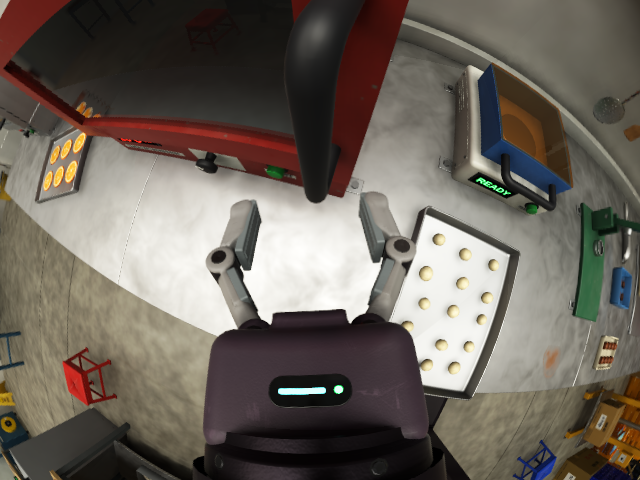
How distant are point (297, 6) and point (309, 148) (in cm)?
5.8

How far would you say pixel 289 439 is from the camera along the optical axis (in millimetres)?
35

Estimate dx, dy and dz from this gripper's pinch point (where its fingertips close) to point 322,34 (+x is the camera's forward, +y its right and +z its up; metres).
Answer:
(-0.079, 0.006, 0.033)

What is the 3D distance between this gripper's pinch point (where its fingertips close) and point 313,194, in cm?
2.0

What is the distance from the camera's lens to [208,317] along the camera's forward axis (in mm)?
324

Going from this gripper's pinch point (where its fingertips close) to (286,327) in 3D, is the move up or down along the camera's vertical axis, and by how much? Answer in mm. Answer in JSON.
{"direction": "down", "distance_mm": 36}

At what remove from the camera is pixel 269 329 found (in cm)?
6.2

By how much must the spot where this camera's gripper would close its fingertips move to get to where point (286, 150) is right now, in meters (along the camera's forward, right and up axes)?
(0.075, -0.023, 0.063)

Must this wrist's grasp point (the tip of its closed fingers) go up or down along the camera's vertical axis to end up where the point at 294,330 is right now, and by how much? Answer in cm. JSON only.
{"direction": "down", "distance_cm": 3.6}

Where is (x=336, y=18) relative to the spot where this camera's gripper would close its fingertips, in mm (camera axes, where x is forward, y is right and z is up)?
(-80, 9, 38)

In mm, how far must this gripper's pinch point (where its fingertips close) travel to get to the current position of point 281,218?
229

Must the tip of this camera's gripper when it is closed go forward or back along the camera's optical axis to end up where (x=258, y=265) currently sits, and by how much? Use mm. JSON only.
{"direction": "forward", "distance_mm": 215}

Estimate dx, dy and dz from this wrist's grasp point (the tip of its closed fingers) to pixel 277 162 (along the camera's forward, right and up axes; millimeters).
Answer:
(104, -36, 62)

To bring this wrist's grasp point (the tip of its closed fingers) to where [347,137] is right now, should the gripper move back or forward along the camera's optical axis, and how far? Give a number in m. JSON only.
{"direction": "forward", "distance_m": 0.028}

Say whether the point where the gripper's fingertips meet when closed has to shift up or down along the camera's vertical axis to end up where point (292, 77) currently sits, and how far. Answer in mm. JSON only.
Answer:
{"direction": "up", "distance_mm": 26}

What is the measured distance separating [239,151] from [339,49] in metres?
0.198

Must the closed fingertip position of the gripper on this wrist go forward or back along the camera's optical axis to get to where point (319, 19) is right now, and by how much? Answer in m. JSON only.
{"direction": "back", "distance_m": 0.081}

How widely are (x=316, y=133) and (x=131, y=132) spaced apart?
11.50 inches

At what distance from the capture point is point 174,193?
34.8 cm

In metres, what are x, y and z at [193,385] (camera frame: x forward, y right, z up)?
(1.064, -0.712, -0.819)
